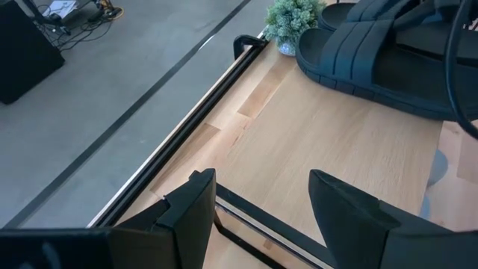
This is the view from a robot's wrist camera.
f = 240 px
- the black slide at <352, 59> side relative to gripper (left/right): right
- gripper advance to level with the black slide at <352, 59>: 212 mm
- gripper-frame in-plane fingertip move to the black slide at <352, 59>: 125 mm right, 44 mm up
